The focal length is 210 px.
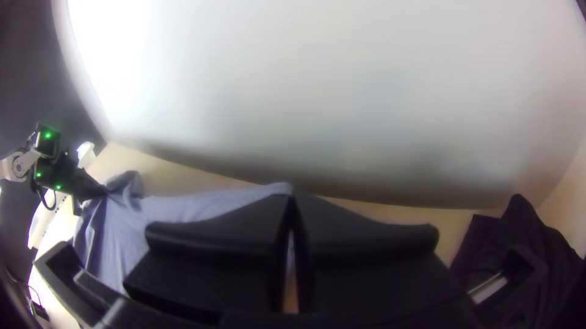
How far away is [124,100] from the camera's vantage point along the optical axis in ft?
1.86

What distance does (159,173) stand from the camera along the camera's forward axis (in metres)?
0.39

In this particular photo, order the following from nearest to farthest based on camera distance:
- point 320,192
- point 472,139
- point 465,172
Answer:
point 472,139
point 465,172
point 320,192

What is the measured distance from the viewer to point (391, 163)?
372 millimetres

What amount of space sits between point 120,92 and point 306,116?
0.68 meters

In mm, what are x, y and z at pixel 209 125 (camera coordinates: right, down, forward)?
(-198, -35, 469)

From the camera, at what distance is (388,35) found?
0.775ft

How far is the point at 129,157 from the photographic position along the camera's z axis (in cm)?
45.8

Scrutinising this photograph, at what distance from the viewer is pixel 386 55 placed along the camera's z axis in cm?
25.5

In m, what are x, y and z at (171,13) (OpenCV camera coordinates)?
(-0.236, -0.246, 0.300)

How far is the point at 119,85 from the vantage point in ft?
1.71

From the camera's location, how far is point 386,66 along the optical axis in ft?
0.87

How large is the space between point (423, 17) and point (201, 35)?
14.14 inches

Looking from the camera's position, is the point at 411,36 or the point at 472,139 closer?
the point at 411,36

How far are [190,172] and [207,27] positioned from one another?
11.04 inches

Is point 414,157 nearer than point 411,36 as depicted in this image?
No

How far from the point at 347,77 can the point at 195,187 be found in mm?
325

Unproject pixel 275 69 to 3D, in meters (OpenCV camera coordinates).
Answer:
(-0.029, -0.114, 0.326)

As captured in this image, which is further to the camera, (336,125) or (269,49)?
(336,125)

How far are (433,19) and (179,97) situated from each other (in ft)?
1.73

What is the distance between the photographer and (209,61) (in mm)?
352

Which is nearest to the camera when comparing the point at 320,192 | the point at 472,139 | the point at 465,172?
the point at 472,139

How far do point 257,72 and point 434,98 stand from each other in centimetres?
29.2
